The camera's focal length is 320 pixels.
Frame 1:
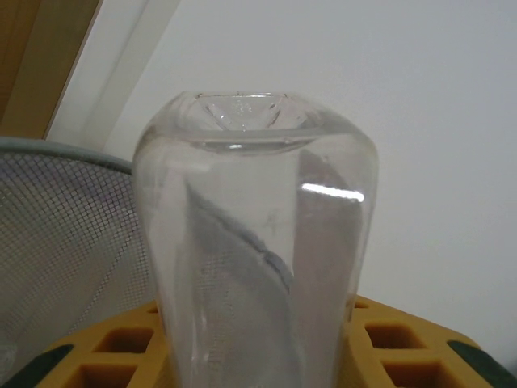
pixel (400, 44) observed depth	34.2 cm
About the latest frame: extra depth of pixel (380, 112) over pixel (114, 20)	5.5 cm
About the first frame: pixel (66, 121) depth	38.4 cm
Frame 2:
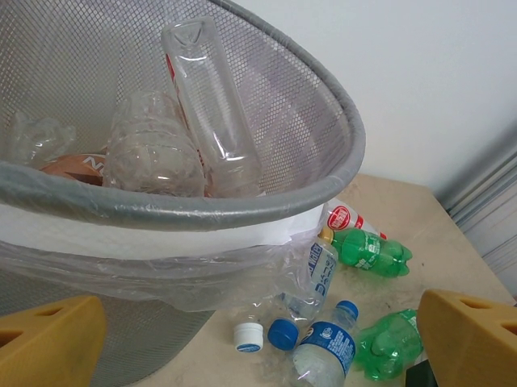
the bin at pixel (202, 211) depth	9.3 cm
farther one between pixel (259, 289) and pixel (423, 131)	pixel (423, 131)
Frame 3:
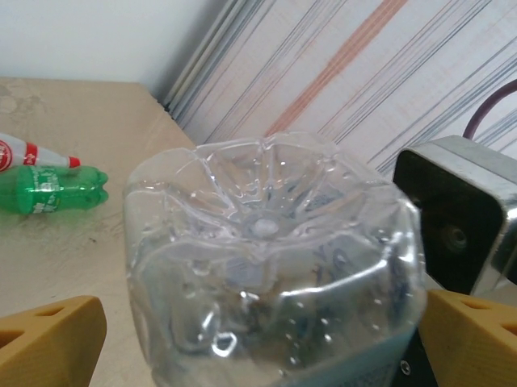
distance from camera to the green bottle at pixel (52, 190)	38.4 cm
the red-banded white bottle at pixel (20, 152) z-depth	40.0 cm
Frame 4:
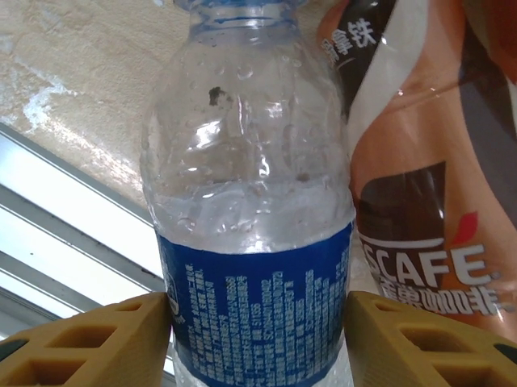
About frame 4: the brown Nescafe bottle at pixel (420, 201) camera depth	7.5 cm
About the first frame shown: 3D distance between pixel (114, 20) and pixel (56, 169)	23.9 cm
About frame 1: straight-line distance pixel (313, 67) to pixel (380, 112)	10.0 cm
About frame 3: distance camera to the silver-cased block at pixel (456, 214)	10.4 cm
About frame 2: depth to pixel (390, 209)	69.9 cm
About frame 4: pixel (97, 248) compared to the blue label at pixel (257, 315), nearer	the blue label at pixel (257, 315)
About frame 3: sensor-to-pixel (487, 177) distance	9.3 cm
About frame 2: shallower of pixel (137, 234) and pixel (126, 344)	pixel (137, 234)
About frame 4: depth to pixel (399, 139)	7.6 cm
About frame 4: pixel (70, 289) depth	15.0 cm
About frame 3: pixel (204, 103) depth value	80.1 cm
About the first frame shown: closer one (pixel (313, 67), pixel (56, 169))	pixel (56, 169)
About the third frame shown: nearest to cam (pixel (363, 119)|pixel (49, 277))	pixel (49, 277)
